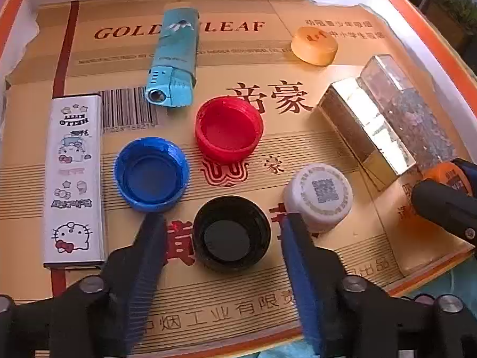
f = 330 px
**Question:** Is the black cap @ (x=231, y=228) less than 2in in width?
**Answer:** Yes

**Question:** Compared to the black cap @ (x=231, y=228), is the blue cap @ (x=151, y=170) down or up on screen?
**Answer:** Up

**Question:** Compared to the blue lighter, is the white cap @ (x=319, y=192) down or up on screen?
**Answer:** Down

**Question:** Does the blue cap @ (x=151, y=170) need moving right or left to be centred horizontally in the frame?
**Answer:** Right

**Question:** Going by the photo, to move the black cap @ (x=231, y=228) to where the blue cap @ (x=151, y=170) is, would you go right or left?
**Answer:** Left

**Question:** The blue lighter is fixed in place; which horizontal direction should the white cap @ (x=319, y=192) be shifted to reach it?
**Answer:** Left

